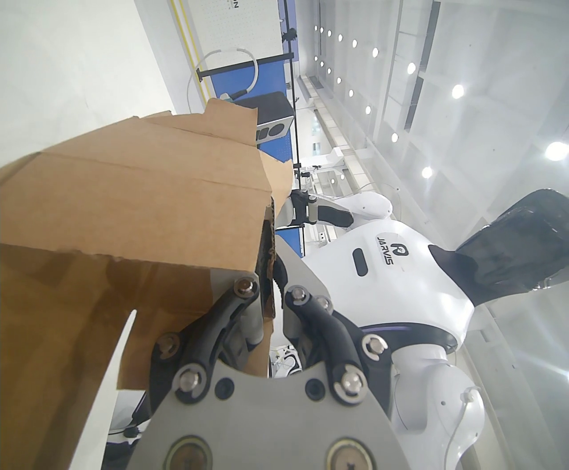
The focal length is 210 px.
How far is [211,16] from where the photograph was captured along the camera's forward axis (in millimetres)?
2132

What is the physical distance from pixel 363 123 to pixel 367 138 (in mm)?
469

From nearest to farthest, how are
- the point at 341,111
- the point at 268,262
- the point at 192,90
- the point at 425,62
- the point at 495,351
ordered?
1. the point at 268,262
2. the point at 192,90
3. the point at 495,351
4. the point at 425,62
5. the point at 341,111

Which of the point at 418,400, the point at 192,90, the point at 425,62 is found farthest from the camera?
the point at 425,62

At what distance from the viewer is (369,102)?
17.722 ft

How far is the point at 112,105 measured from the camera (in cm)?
37.6

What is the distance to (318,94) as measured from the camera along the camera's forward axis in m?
6.675

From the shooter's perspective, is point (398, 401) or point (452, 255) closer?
point (398, 401)

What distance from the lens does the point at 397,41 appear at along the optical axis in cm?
414.5

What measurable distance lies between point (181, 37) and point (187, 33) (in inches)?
5.32

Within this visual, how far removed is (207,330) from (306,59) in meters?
8.444

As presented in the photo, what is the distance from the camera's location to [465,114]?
11.140ft

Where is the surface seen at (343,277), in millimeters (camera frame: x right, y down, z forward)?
(153, 81, 450)

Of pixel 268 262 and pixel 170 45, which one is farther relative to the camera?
pixel 170 45

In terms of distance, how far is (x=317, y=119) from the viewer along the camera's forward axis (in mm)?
6272

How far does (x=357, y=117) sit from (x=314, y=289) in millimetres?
7464

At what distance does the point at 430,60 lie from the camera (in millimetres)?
3733

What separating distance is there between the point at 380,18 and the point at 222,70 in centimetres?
447.3

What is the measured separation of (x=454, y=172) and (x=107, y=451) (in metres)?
5.325

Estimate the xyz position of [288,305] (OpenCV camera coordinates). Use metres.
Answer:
(0.007, 0.027, 0.087)

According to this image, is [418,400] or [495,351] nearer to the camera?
[418,400]

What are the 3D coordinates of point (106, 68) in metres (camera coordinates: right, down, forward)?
(-0.305, -0.315, 0.361)

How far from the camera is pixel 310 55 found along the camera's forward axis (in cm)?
625.3
